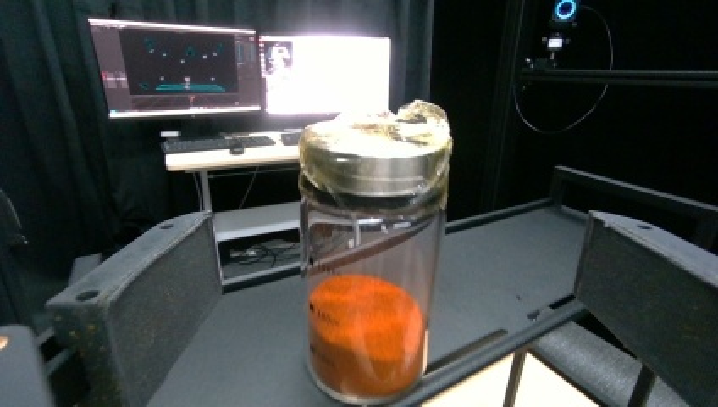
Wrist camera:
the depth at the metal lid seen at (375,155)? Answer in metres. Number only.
0.110
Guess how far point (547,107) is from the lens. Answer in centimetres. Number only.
127.8
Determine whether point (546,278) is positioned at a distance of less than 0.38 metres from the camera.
yes
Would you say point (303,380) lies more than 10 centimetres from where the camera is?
yes
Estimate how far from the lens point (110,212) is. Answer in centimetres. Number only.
172.5
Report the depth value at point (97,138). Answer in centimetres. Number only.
163.3
